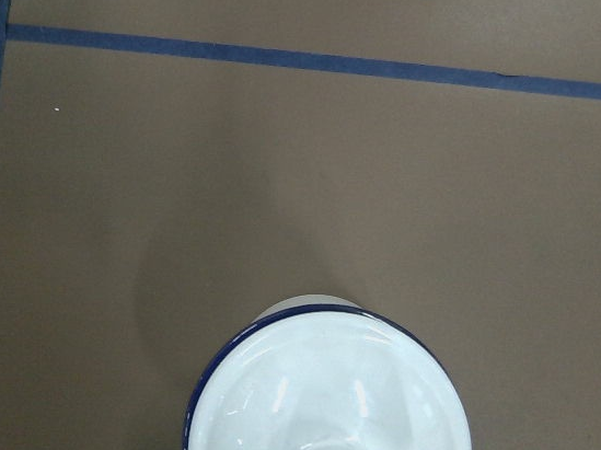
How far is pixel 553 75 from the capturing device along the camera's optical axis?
0.296 metres

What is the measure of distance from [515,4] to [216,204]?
0.690 feet

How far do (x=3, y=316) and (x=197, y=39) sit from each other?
198 millimetres

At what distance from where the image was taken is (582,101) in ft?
0.971

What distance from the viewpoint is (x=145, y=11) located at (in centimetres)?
29.7

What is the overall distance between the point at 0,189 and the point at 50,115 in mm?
53

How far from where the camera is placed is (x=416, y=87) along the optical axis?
0.972 ft

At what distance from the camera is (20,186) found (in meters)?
0.297

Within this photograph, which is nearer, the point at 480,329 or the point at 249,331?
the point at 249,331

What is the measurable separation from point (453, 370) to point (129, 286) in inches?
7.61

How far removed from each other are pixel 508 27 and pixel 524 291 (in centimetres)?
15.4

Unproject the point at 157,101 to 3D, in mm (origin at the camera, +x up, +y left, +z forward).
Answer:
(73, 84, 297)

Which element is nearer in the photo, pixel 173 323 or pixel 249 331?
pixel 249 331

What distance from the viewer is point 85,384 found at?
11.56 inches

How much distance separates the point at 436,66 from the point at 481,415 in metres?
0.204

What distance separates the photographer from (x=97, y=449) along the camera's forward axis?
29.3 centimetres

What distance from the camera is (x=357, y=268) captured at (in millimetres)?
295

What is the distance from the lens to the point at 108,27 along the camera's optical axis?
297 mm

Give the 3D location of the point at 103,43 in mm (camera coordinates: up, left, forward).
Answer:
(107, 116, 297)

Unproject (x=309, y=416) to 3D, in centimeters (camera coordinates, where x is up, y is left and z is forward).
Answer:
(-6.9, -0.3, 18.3)

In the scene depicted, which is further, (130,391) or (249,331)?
(130,391)
